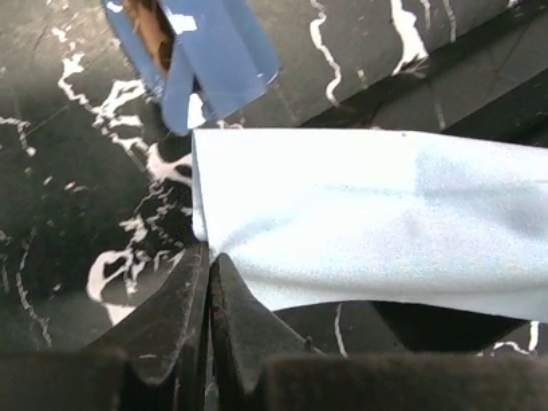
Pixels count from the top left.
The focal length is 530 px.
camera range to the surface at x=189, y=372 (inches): 3
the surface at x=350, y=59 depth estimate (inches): 8
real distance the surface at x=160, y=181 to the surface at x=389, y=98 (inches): 3
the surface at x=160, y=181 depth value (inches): 8
